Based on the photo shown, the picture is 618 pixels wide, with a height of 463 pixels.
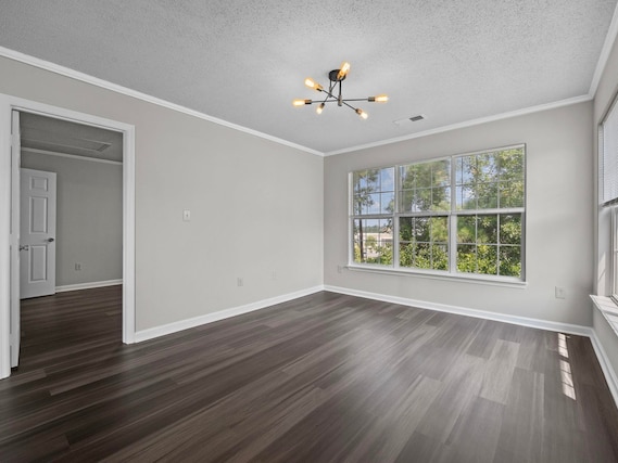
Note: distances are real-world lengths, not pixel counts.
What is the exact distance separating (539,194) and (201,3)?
13.0ft

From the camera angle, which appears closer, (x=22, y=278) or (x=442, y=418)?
(x=442, y=418)

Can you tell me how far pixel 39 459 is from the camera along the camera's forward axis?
1.56m

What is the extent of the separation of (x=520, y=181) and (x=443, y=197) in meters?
0.95

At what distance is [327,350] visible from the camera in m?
2.92

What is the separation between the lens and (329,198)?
562 cm

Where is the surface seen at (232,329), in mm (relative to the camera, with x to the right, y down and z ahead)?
(-917, 1183, 3551)

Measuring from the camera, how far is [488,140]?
384 centimetres

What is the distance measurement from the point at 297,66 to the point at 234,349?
2.77 m

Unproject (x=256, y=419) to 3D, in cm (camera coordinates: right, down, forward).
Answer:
(-33, 121, 188)

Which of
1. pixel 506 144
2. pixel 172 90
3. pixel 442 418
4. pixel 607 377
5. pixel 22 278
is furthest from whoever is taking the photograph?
pixel 22 278

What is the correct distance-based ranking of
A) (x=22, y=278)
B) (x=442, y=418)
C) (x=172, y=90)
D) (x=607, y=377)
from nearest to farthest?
(x=442, y=418) < (x=607, y=377) < (x=172, y=90) < (x=22, y=278)

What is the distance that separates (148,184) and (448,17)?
3.19m

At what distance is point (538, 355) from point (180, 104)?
15.2 feet

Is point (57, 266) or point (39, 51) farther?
point (57, 266)

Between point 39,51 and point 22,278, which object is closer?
point 39,51

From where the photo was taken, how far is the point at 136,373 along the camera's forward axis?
2.48 metres

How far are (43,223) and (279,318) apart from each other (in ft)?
15.5

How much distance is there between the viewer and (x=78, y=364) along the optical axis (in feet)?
8.65

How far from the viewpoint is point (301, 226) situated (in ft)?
17.2

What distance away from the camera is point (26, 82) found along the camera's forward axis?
2.53m

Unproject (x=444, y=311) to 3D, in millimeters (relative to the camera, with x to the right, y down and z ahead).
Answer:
(1958, 1155, 4172)

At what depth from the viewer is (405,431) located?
175 cm
